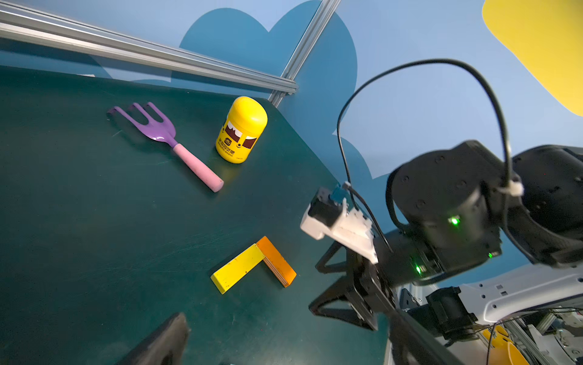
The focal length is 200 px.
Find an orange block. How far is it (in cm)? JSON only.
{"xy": [274, 259], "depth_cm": 33.9}
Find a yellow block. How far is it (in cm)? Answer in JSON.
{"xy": [229, 274], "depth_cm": 28.3}
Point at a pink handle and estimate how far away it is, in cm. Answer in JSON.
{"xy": [209, 178], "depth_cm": 34.7}
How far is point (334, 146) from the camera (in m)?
0.704
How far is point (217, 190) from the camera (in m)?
0.356
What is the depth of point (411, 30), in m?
0.524
